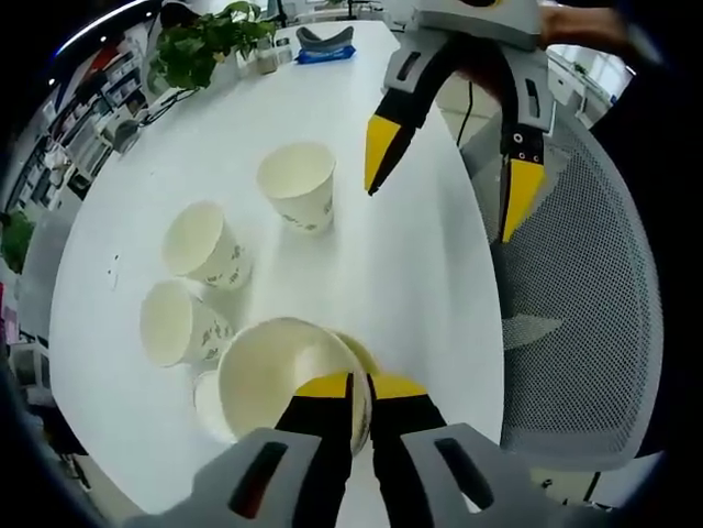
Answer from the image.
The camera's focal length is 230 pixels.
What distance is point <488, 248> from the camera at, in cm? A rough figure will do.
About 25 cm.
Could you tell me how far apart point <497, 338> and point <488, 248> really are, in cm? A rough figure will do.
About 11 cm.
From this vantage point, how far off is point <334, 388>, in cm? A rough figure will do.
About 9 cm.
